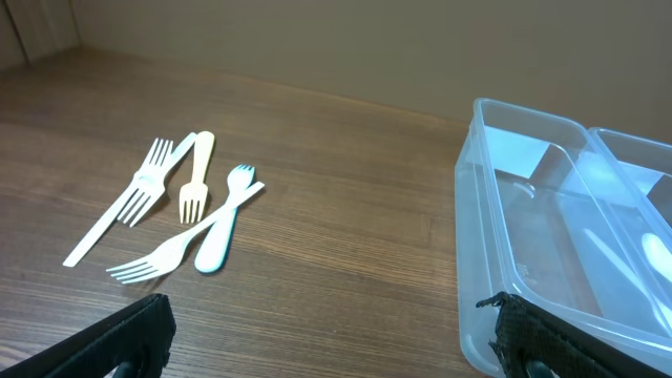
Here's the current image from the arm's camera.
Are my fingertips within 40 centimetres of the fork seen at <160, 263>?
yep
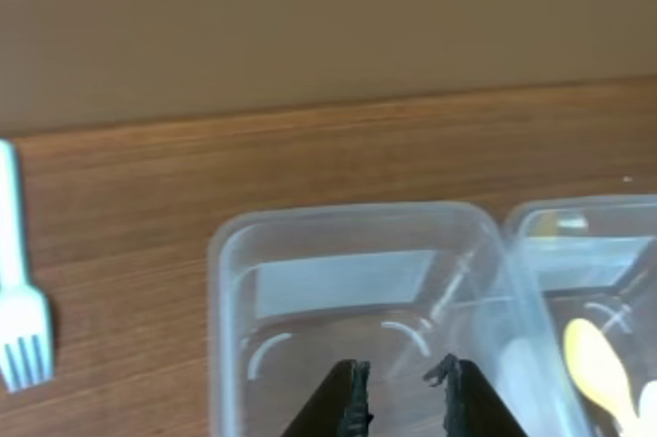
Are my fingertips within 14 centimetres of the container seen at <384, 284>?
nope
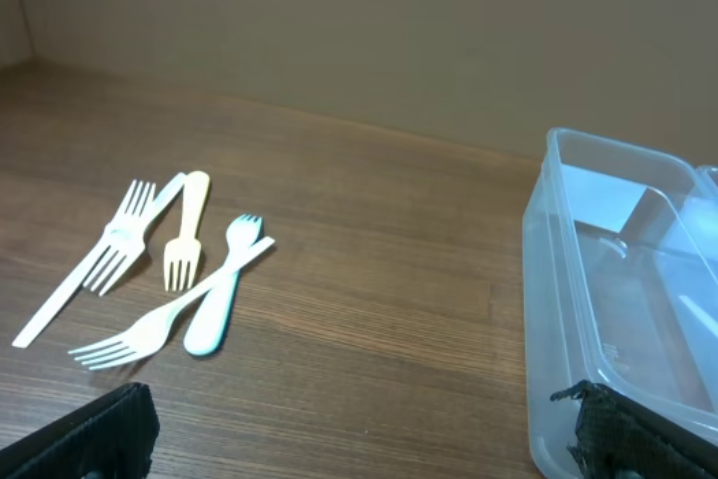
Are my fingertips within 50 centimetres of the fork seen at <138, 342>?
yep
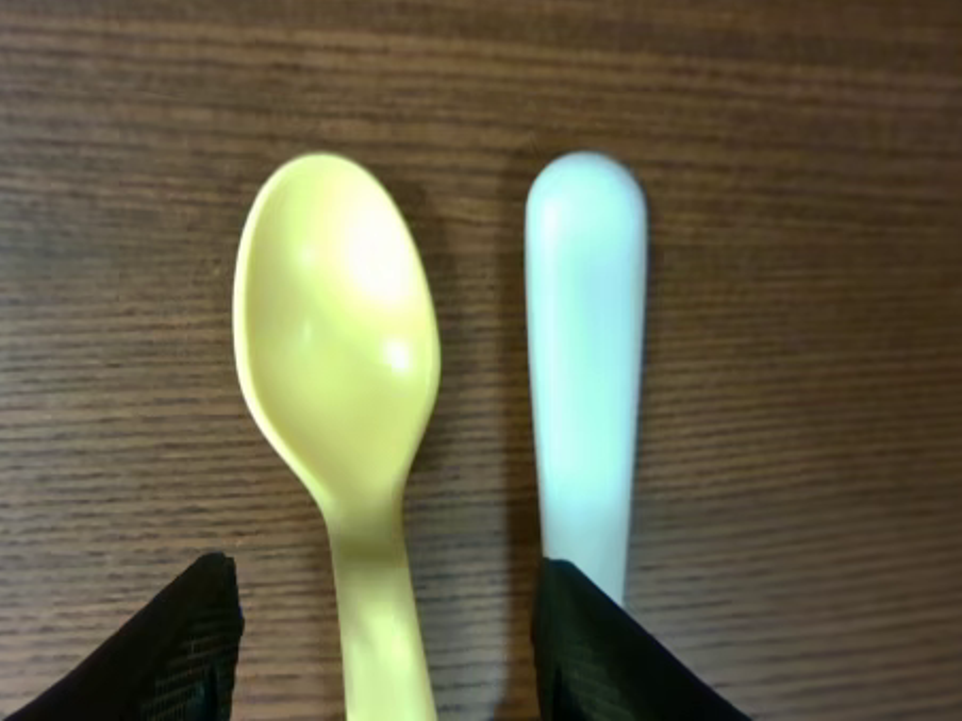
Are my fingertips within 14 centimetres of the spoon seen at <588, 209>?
yep
